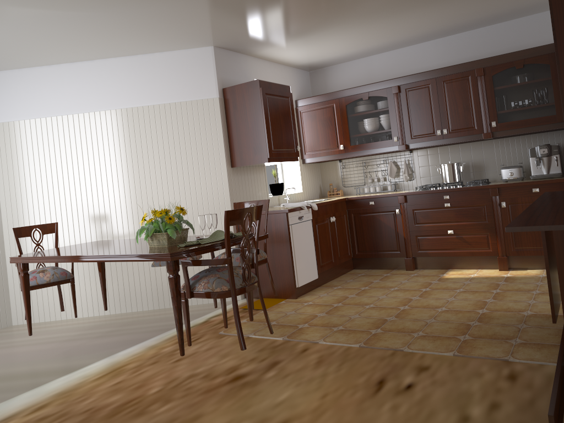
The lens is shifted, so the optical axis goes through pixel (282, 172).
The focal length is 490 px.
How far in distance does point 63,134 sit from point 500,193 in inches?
165

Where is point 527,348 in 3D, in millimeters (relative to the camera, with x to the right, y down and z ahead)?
(1338, 960, 2649)

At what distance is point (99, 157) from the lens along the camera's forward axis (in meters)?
4.69

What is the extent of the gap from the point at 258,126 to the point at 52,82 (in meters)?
2.06

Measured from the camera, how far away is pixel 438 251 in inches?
193

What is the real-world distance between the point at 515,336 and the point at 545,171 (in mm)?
2244

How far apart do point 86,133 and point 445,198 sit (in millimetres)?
3568

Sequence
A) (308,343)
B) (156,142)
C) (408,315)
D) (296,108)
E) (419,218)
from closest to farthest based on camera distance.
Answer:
1. (308,343)
2. (408,315)
3. (156,142)
4. (419,218)
5. (296,108)

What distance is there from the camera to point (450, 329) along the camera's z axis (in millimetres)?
3111

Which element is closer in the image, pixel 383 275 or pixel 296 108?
pixel 383 275

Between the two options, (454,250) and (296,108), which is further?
(296,108)

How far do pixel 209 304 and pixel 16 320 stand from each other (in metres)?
1.86

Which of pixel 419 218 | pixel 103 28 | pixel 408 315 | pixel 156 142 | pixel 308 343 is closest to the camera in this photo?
pixel 308 343

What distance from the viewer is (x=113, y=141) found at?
4686mm

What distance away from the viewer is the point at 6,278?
15.3ft

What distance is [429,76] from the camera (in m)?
5.02

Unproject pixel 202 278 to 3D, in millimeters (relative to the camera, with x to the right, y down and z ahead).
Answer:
(-441, 590, 2714)

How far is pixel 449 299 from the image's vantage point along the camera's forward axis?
3.80 meters

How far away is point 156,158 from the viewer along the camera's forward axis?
4677mm

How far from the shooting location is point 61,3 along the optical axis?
3335mm

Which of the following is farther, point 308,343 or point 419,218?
point 419,218

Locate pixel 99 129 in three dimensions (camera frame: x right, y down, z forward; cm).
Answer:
(-175, -42, 469)

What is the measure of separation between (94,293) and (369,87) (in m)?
3.53
